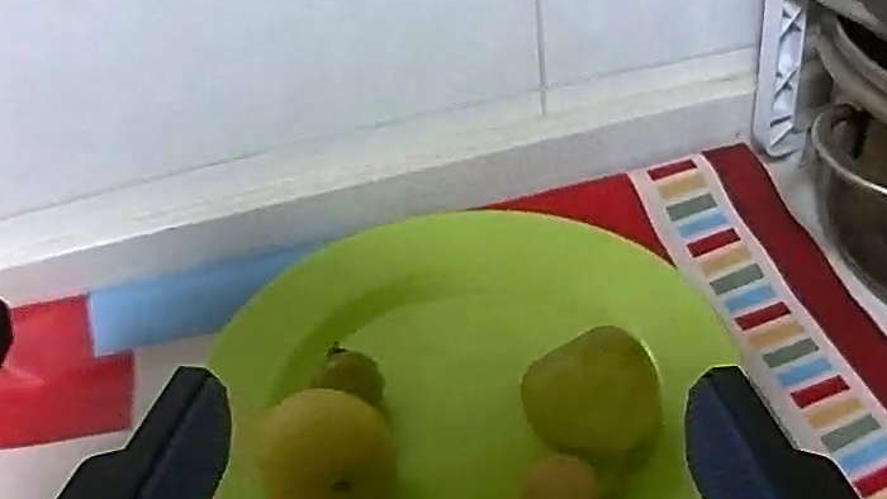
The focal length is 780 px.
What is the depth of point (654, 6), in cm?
39.4
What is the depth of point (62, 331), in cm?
34.9
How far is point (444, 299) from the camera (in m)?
0.356
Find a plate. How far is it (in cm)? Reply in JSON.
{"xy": [456, 300], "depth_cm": 35.5}
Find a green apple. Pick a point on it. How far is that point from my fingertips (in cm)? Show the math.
Where the fingertips would meet: at (464, 377), depth ≈ 12.9 cm
Green apple: at (589, 398), depth ≈ 25.8 cm
Forward = object depth - fingertip depth = 25.8 - 12.9 = 12.9 cm
Right of the fingertips ≈ 4.4 cm
Down from the fingertips ≈ 4.5 cm
Distance = √(forward² + right² + down²) = √(12.9² + 4.4² + 4.5²) = 14.4 cm
